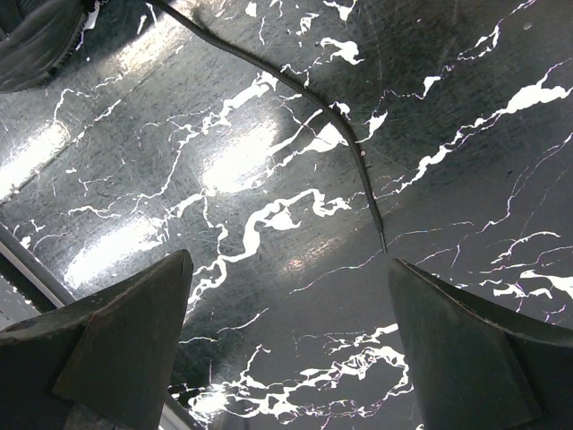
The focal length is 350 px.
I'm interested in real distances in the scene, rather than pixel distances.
distance from pixel x=2, y=302 to pixel x=369, y=197 is roughly 34 cm
The distance from the camera to pixel x=391, y=24 is 18 cm.
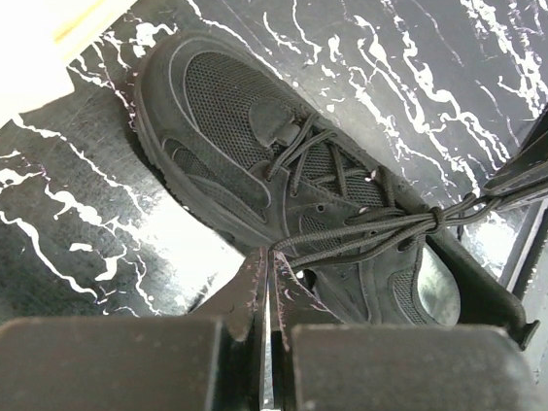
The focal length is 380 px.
distance from pixel x=535, y=169 to pixel x=315, y=101 is roughly 17 cm
The distance from the camera to pixel x=169, y=188 is 24 cm.
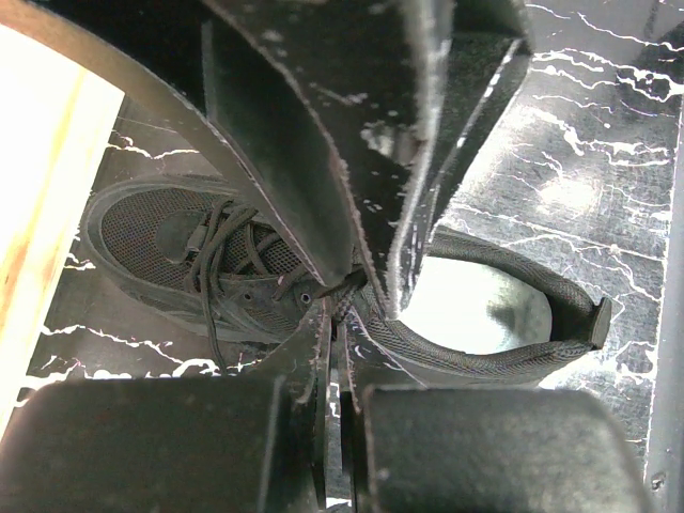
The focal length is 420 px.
distance from pixel x=522, y=97 to pixel x=368, y=293 is roughly 23 cm
The distance from the camera to pixel x=522, y=97 is 31 cm.
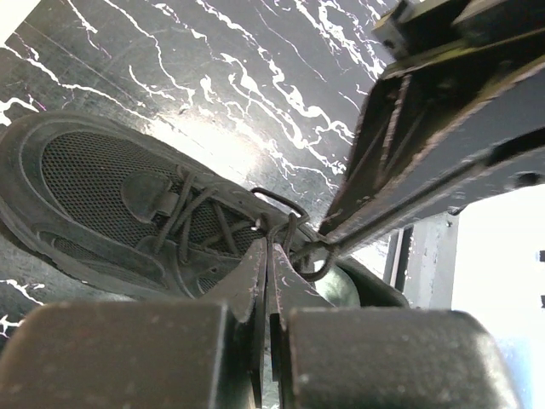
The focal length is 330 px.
distance from pixel x=295, y=175 to pixel x=147, y=119 is roughly 15 cm
The distance from the camera to pixel x=370, y=79 is 46 cm.
